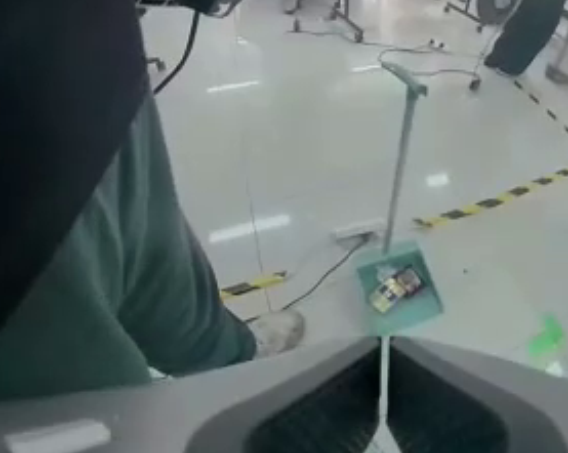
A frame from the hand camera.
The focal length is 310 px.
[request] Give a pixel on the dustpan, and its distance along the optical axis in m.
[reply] (396, 285), 0.9 m
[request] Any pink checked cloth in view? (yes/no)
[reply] No
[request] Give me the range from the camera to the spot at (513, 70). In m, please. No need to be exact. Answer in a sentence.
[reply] The estimated depth of the spot at (513, 70) from the camera is 1.5 m.
